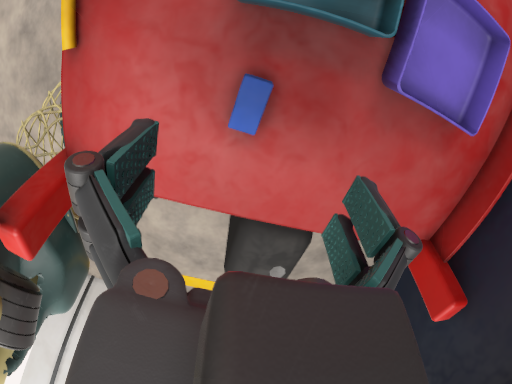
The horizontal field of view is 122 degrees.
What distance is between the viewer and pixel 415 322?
1.113 feet

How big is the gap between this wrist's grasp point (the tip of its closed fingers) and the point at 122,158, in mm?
73

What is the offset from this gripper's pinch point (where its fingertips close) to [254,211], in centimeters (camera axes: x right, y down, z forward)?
(0.1, 2.7, 14.7)

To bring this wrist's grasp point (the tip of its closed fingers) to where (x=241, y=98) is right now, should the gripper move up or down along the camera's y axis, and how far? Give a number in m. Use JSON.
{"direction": "up", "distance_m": 0.075}

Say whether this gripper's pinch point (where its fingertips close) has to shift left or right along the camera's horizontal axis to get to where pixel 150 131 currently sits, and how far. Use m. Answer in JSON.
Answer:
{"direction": "left", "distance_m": 0.048}

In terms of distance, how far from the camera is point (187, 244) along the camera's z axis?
60.65 inches

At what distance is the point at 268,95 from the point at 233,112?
33 millimetres

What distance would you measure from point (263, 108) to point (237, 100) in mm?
23

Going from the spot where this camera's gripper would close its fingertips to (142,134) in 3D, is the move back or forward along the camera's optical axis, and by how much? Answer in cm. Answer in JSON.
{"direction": "back", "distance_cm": 3.8}

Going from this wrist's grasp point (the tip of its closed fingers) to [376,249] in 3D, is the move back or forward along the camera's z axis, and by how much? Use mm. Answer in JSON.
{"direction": "back", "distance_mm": 35}

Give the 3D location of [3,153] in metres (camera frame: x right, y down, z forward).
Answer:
(-0.559, -0.085, 0.314)

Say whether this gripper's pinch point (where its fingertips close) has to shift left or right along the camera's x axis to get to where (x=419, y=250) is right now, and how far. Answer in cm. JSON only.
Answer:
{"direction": "right", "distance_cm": 7.4}

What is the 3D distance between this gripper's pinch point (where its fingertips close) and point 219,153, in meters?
0.114

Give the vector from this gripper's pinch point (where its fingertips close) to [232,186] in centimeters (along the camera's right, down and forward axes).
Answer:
(-2.3, -0.2, 12.6)

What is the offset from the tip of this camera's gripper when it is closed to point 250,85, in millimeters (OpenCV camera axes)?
(-2, -84, 48)

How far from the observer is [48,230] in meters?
0.190

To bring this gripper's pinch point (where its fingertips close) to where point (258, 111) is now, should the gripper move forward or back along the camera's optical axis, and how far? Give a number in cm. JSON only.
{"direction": "forward", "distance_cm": 6.1}

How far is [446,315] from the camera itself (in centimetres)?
23.2

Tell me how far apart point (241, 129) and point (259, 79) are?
0.155ft

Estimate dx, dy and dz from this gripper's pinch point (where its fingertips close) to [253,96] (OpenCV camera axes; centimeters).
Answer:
(0.1, -7.6, 5.4)
